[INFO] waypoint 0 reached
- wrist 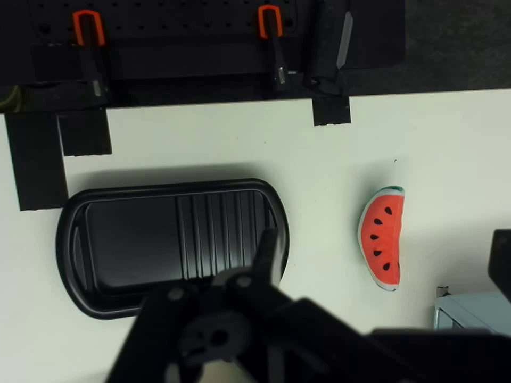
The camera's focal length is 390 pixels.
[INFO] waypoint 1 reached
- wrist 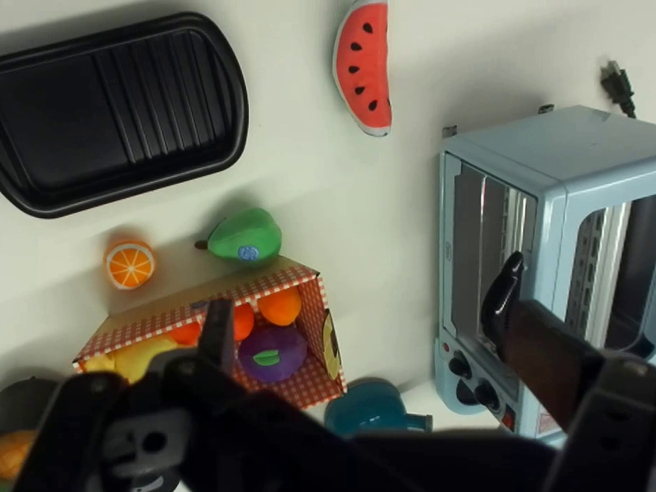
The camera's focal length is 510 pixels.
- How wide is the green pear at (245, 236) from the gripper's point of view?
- 55 mm
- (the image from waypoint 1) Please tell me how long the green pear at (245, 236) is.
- 83 mm
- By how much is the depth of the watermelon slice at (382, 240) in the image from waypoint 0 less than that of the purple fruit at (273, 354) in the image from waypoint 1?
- 106 mm
